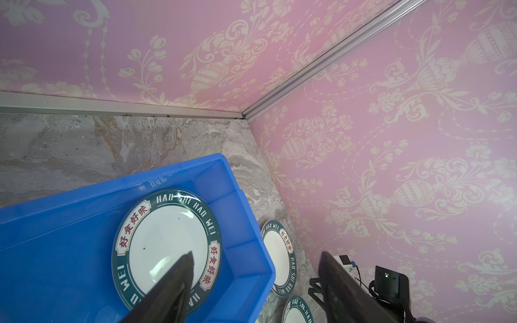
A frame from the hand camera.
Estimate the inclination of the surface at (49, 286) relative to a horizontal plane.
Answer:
~1 deg
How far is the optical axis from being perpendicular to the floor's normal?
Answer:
~29 deg
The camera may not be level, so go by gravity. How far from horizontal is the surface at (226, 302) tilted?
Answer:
~88 deg
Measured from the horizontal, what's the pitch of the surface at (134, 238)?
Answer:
~10 deg
